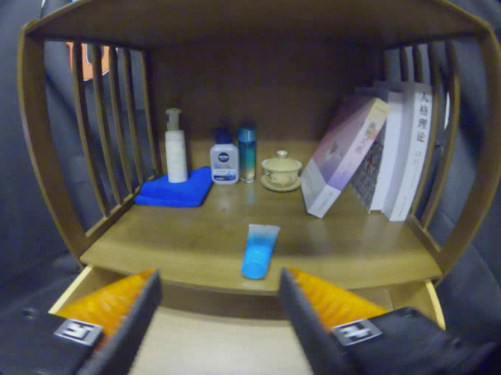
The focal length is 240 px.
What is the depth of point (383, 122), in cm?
28.3
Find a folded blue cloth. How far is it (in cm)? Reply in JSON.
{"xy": [176, 191], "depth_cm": 45.3}
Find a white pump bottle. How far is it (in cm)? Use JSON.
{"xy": [175, 147], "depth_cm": 50.4}
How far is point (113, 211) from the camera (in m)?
0.396
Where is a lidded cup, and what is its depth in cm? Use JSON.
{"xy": [281, 171], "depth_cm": 45.2}
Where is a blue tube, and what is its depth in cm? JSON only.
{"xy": [260, 250], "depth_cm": 26.9}
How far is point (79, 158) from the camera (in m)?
0.959
